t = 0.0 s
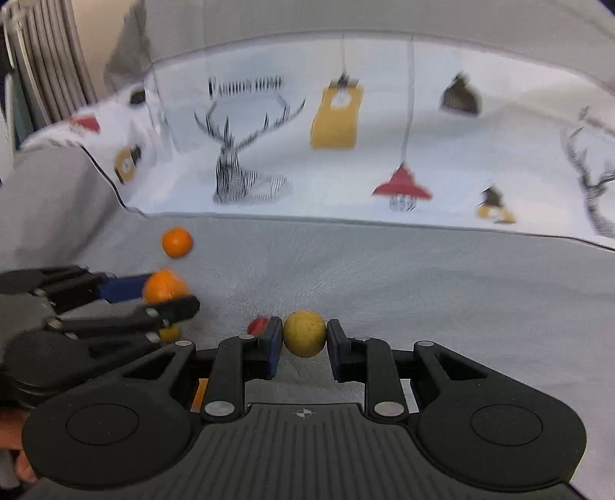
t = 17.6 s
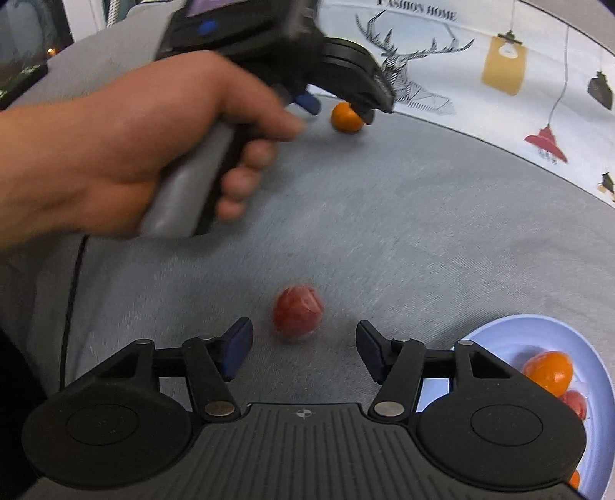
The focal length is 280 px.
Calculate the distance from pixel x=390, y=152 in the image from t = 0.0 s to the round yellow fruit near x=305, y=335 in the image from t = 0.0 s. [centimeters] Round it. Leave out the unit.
32

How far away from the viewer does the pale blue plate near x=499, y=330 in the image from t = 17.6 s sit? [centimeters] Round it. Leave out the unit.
15

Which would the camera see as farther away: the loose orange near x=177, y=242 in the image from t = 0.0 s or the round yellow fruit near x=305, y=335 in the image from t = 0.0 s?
loose orange

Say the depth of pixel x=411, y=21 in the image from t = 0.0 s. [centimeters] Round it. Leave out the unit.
28

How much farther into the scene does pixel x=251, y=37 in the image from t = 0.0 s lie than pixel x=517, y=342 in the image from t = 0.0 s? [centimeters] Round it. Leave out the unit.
13

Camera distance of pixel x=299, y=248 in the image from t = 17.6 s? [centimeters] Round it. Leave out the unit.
21

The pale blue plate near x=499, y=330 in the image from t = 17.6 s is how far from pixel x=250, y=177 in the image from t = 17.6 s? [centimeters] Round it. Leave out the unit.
18

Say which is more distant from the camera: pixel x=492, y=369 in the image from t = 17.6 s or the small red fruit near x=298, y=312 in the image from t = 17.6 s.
small red fruit near x=298, y=312 in the image from t = 17.6 s

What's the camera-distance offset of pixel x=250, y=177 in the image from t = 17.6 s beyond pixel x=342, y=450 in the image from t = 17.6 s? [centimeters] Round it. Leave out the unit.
10

